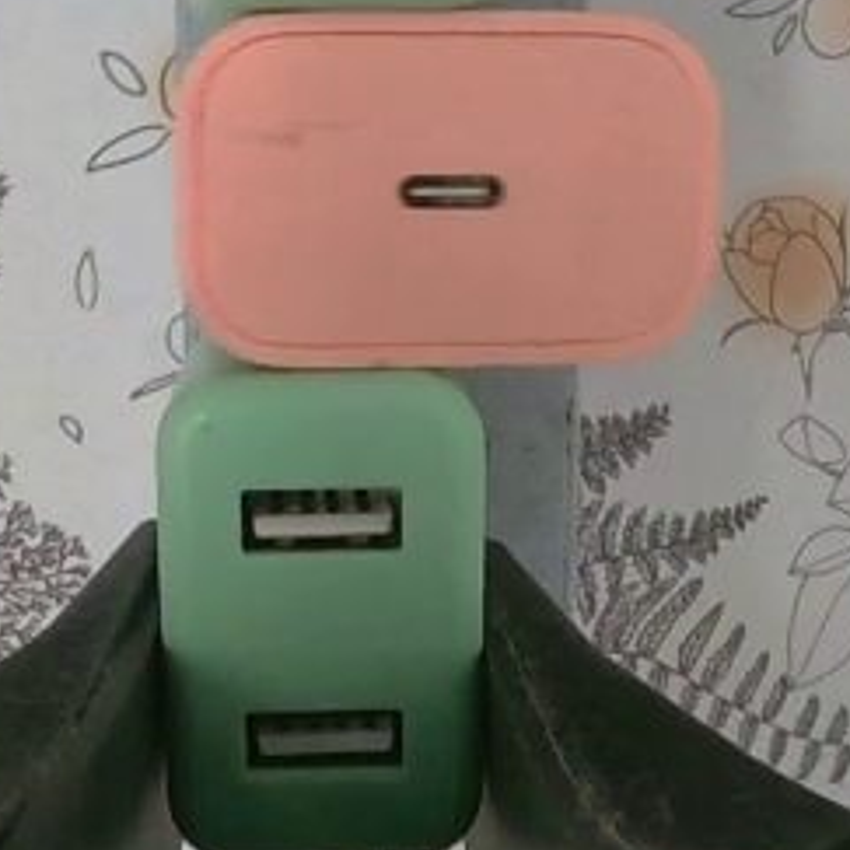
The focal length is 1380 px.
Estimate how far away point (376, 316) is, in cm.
10.8
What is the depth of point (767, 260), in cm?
18.3
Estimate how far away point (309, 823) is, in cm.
11.1
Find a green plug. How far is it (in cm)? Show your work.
Location: (320, 494)
Opposite edges: (162, 615), (480, 615)
Span in pixels = 480 - 162 = 318 px
True span ~ 2.6 cm
Depth = focal length * true span / span in pixels = 1380 * 2.6 / 318 = 11.3 cm
